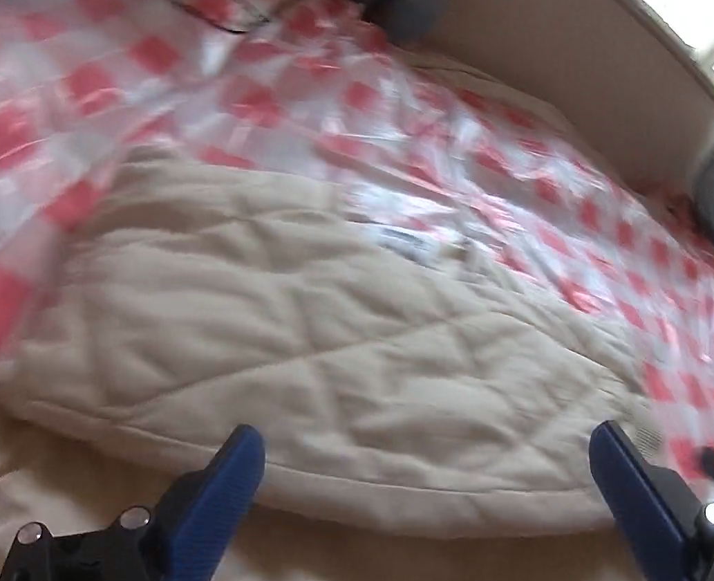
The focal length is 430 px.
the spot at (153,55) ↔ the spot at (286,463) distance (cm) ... 45.8
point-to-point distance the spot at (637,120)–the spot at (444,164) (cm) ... 70.9
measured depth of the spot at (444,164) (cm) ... 54.4
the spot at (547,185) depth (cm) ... 61.4
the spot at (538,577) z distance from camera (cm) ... 21.0
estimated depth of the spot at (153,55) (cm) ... 39.7
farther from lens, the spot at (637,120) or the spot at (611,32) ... spot at (637,120)
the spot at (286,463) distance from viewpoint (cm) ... 17.3
